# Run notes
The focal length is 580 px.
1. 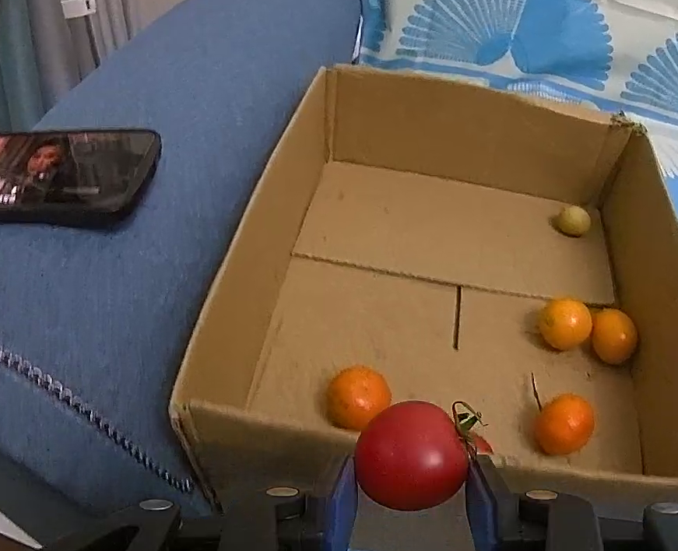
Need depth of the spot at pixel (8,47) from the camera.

approx. 692 mm

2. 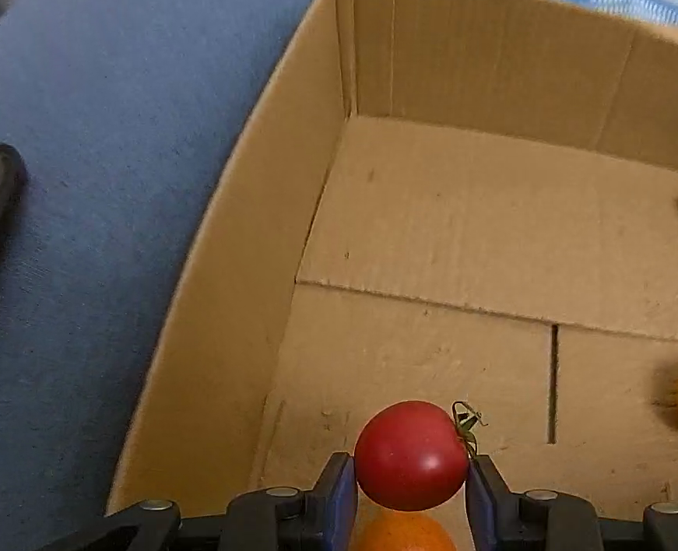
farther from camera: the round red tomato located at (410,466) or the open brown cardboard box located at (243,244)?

the open brown cardboard box

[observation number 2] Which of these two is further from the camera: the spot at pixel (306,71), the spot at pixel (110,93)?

the spot at pixel (306,71)

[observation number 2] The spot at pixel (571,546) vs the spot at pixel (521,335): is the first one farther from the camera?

no

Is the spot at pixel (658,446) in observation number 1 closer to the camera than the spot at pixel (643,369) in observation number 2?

no

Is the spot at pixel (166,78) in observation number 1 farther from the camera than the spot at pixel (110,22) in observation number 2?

yes

